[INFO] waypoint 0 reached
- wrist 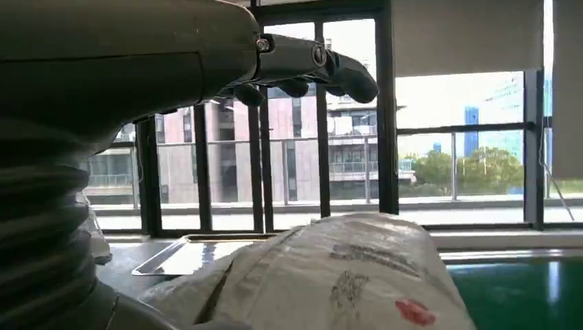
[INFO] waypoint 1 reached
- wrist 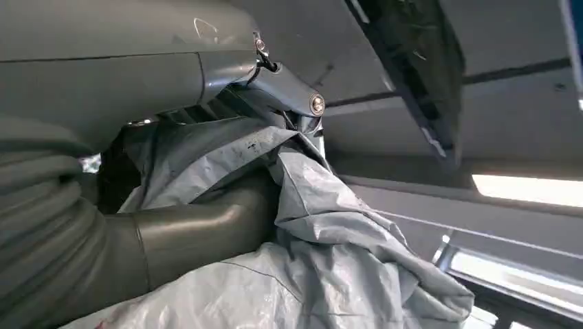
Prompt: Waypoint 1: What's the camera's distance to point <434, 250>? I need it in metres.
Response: 2.88 meters

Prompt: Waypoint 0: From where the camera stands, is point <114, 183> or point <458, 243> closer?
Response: point <458, 243>

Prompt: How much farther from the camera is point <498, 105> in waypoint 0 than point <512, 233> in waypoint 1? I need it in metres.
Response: 0.44 meters

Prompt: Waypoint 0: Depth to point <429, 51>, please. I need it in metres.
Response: 2.62 meters

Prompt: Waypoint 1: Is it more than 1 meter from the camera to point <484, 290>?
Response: yes

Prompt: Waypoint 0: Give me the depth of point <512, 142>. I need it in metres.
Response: 2.70 meters

